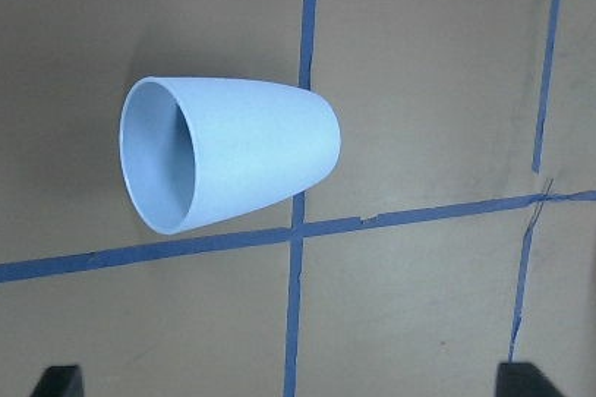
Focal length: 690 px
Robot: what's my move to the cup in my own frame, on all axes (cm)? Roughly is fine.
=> left 3 centimeters, up 3 centimeters, forward 17 centimeters
